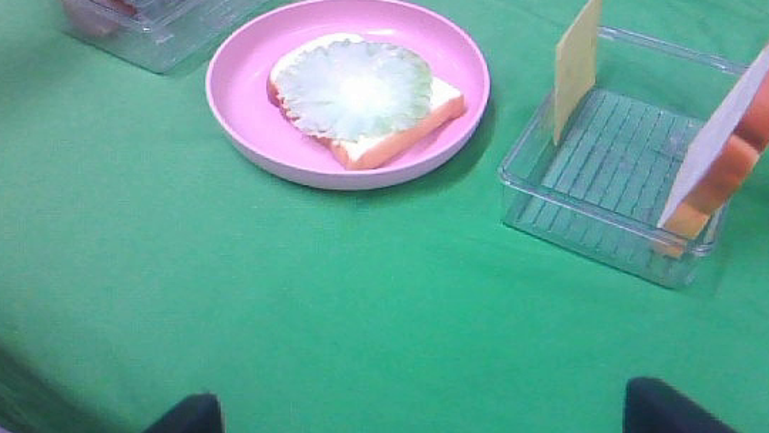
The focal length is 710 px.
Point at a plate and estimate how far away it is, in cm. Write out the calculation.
Pixel: (254, 126)
Endpoints: (207, 92), (489, 92)
Apparent size = 489 - 207 = 282 px
True size ≈ 20.1 cm
Distance from the camera = focal length × true size / apparent size = 710 × 20.1 / 282 = 50.6 cm
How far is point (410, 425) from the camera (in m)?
0.375
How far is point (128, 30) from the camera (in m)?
0.596
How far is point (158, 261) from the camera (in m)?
0.442
